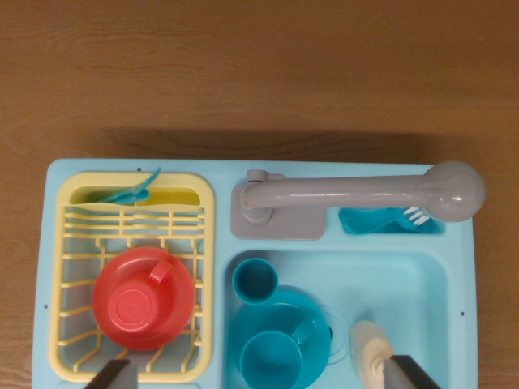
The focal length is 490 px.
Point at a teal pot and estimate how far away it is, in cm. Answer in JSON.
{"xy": [280, 344], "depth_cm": 49.0}
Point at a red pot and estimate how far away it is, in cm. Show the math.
Position in the image: (143, 298)
Endpoints: (93, 299), (194, 299)
Apparent size = 194 - 93 = 101 px
Actual size ~ 9.6 cm
Depth = focal length * actual size / apparent size = 490 * 9.6 / 101 = 46.6 cm
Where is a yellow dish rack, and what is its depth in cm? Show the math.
Position in the image: (77, 243)
Endpoints: (52, 275), (213, 279)
Apparent size = sqrt((213 - 52)**2 + (279 - 275)**2) = 161 px
Actual size ~ 14.1 cm
Depth = focal length * actual size / apparent size = 490 * 14.1 / 161 = 42.9 cm
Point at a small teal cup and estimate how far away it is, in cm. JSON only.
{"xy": [255, 279], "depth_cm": 49.5}
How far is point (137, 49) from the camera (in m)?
0.577
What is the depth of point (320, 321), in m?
0.493
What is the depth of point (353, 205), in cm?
28.0
